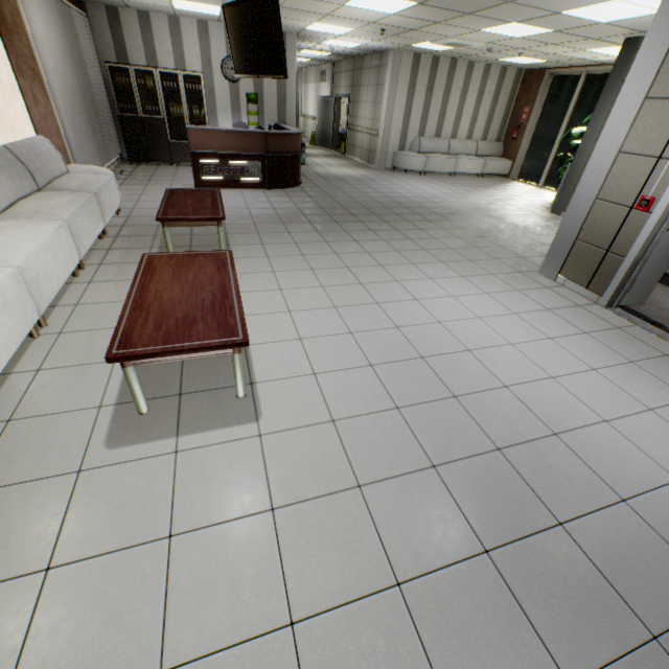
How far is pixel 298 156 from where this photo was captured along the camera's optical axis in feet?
26.9

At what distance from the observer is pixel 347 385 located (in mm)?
2631

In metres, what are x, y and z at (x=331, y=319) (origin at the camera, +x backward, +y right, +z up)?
(-3.42, -0.03, 0.15)

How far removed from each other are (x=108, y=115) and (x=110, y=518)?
10125 mm

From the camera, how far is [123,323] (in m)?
2.17

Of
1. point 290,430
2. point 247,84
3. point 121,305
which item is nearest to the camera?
point 290,430

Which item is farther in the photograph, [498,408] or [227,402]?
[498,408]

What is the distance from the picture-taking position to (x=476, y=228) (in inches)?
261

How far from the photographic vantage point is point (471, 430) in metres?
2.35

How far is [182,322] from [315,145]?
17.3 m

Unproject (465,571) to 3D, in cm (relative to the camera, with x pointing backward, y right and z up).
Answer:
(-162, 64, -115)

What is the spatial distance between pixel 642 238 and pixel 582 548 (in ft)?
11.7

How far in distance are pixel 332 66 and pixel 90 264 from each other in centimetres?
1554

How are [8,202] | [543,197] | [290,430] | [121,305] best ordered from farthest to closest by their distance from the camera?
[543,197] > [8,202] > [121,305] > [290,430]

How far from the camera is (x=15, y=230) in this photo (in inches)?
120

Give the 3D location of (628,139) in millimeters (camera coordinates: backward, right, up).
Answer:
(-3691, 3247, 2151)

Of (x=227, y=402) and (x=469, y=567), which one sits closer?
(x=469, y=567)

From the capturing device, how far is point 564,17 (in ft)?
18.2

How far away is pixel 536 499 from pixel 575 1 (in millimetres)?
6828

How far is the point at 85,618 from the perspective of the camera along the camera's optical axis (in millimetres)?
1369

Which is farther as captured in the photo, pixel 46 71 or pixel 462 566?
pixel 46 71

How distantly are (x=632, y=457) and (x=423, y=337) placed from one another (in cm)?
173

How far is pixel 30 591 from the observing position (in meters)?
1.43
